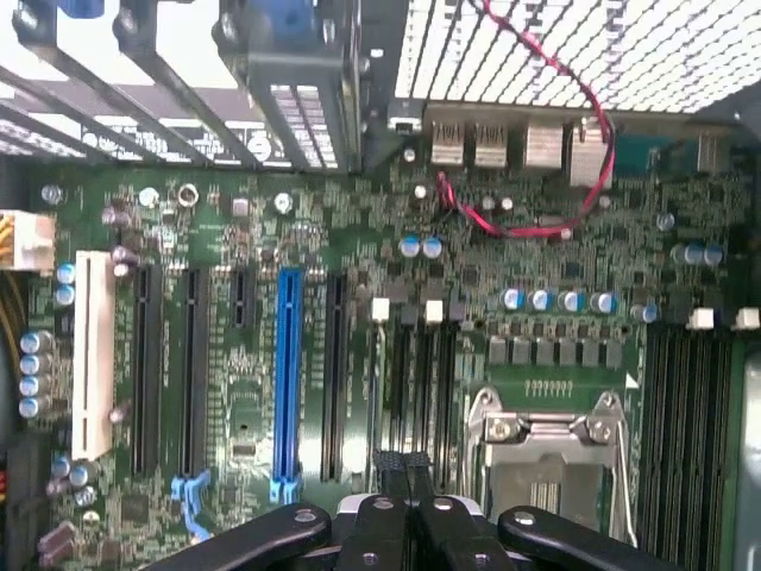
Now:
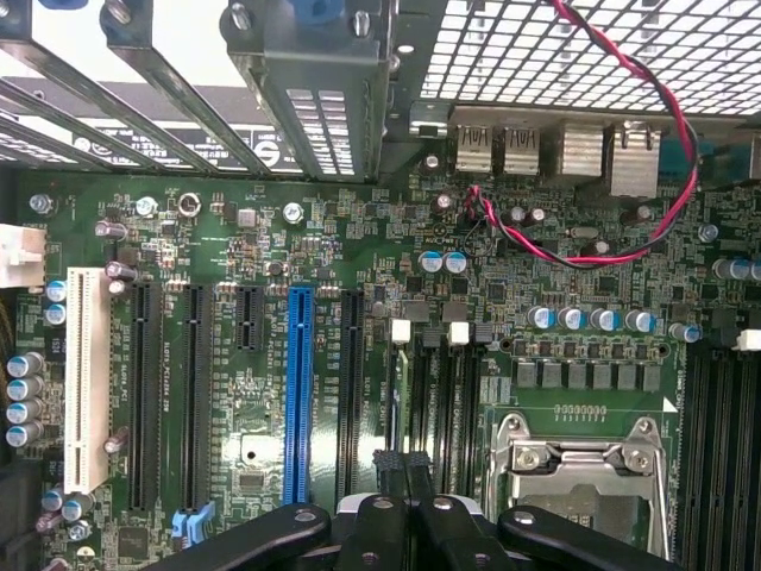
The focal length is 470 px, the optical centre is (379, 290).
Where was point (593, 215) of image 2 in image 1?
[560, 205]
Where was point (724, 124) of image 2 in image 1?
[673, 121]
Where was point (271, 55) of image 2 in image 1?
[255, 58]
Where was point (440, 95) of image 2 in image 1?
[413, 95]
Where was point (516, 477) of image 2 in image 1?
[489, 447]
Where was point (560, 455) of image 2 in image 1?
[529, 426]
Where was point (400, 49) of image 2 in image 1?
[371, 52]
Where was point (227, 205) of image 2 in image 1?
[222, 196]
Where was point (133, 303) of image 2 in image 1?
[136, 286]
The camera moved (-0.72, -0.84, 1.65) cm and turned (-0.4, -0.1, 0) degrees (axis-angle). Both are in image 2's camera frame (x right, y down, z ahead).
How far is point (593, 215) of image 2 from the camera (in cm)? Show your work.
In image 1: (560, 205)
Lens distortion: small
Corrected for the turn = (560, 205) rotated by (0.4, 0.1, 0) degrees = (561, 202)
Shift in x = 561 - 593 = -32 px
Pixels from centre = 561 - 379 = 182 px
Depth = (focal length * move right - pixels from centre * move ahead) / shift = (470 * (-0.72) - 182 * 1.65) / (-32) = (-338.4 - 300.3) / (-32) = -638.7 / (-32) = 20.0 cm
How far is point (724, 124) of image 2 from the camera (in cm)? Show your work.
In image 1: (673, 121)
Lens distortion: small
Corrected for the turn = (673, 121) rotated by (0.4, 0.1, 0) degrees = (675, 117)
Shift in x = 675 - 724 = -49 px
Pixels from centre = 675 - 379 = 296 px
Depth = (focal length * move right - pixels from centre * move ahead) / shift = (470 * (-0.72) - 296 * 1.65) / (-49) = (-338.4 - 488.4) / (-49) = -826.8 / (-49) = 16.9 cm
